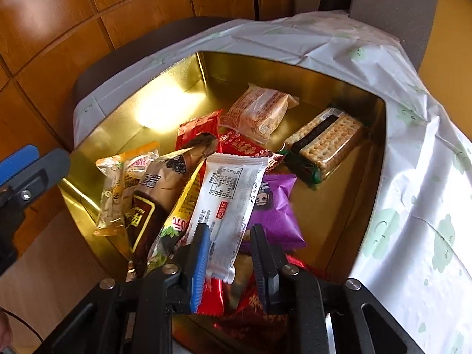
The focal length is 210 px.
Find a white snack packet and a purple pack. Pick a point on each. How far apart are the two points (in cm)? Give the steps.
White snack packet: pixel (232, 179), depth ≈ 14.6 cm
Purple pack: pixel (272, 211), depth ≈ 13.8 cm
Difference in the image plane ≈ 3.5 cm
Depth difference = 14.6 - 13.8 = 0.8 cm
Total distance = √(difference in the image plane² + depth difference²) = √(3.5² + 0.8²) = 3.6 cm
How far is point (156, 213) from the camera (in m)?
0.129
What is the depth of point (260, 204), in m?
0.142
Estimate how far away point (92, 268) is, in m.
0.703
